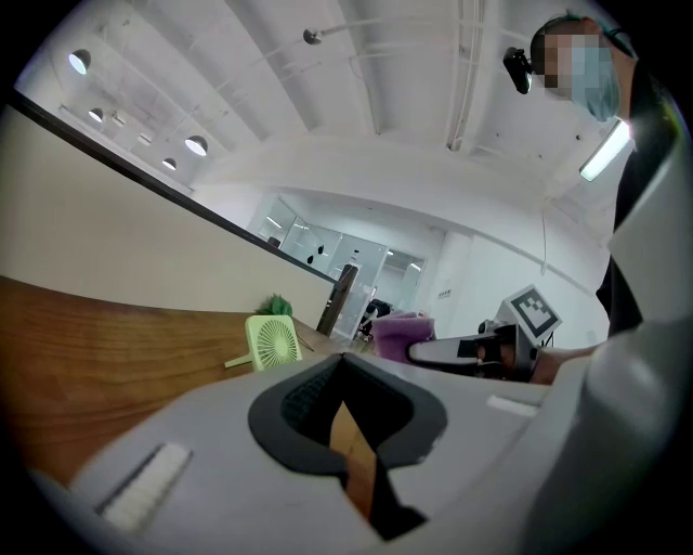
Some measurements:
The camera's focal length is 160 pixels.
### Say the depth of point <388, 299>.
about 3.83 metres

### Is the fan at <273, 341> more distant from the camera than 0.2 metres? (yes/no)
yes

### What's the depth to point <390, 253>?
about 3.95 metres

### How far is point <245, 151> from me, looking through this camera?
about 3.29 metres

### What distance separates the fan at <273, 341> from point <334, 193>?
about 2.34 metres

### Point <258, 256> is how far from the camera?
about 0.54 metres

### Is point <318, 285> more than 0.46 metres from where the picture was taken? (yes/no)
yes

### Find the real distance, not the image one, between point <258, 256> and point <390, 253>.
about 3.74 metres

